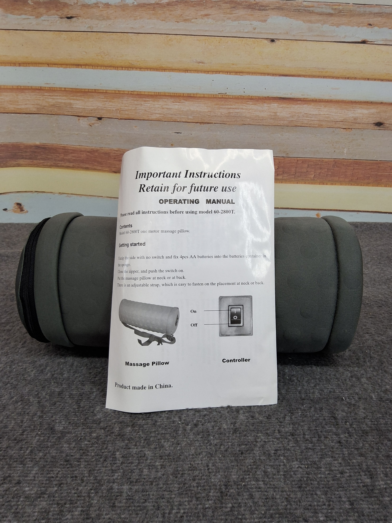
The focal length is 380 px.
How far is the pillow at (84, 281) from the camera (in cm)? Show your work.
Edges: (15, 281), (362, 284)
Actual span ≈ 34.9 cm
Span in the image = √((362 − 15)² + (284 − 281)²) = 347 px
Distance = focal length × actual span / span in the image = 380 × 34.9 / 347 = 38.2 cm
